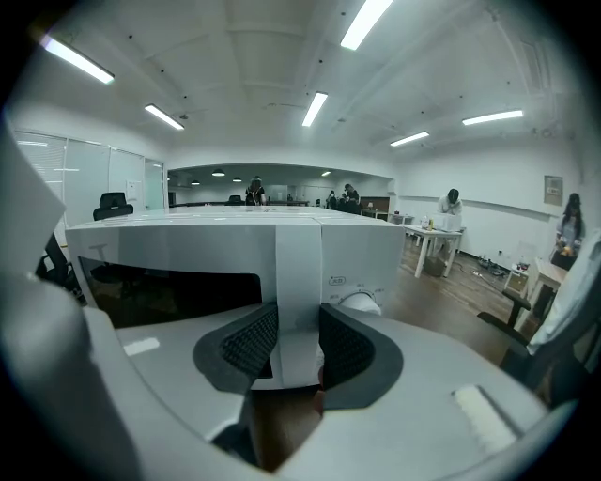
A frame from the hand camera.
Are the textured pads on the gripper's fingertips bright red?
No, they are black.

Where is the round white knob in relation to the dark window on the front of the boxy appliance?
To the right of the window

what is distance of the vertical white door handle at (299, 273) to the camera
0.10 m.

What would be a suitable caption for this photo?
A gripper at a white appliance in an office

